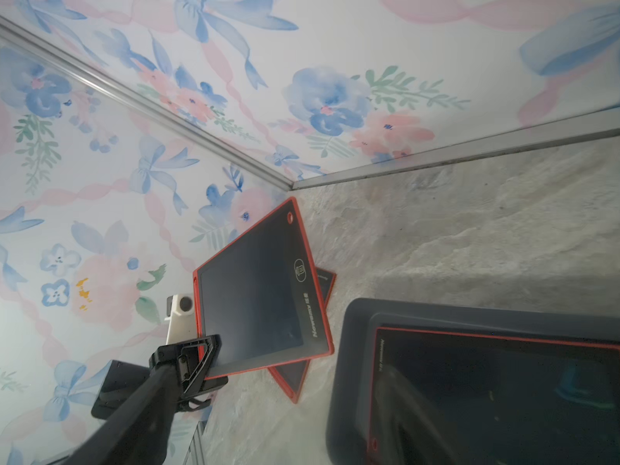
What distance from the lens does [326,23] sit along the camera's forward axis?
0.948 ft

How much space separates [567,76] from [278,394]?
537 millimetres

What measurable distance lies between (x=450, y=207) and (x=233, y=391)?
58.7 centimetres

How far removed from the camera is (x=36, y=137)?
0.502 m

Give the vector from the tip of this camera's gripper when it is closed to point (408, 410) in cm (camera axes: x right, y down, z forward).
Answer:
(3.7, -0.6, -2.1)

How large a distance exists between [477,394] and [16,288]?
818 mm

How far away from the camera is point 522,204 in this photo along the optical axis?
0.282 m

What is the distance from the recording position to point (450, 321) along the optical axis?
0.295 m

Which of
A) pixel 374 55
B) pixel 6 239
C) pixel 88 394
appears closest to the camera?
pixel 374 55

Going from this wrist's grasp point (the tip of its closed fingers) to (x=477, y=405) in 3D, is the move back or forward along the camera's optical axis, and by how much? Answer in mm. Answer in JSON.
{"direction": "forward", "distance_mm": 159}

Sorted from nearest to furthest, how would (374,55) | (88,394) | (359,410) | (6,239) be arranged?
(374,55) < (359,410) < (6,239) < (88,394)

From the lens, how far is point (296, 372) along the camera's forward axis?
45.4 centimetres

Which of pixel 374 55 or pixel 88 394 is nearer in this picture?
pixel 374 55

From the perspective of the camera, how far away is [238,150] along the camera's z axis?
73.5cm

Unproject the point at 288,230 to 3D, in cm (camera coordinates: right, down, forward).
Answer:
(-2.5, -0.2, 27.7)

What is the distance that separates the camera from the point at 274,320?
10.65 inches

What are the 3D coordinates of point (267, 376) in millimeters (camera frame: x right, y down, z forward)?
(-88, 269, 515)

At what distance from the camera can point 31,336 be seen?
1.663 feet

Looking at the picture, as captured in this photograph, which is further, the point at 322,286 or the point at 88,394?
the point at 88,394

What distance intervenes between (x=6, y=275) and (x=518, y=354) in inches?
33.66

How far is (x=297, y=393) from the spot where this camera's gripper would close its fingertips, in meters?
0.393

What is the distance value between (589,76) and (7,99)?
0.912 metres

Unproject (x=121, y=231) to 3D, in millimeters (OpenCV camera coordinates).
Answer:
(-476, -3, 603)

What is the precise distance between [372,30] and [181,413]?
2.960 feet

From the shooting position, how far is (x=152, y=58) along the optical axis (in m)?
0.459

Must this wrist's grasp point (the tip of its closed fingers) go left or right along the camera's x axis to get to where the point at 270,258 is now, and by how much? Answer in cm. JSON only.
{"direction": "left", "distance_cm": 3.5}

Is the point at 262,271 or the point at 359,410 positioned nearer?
the point at 262,271
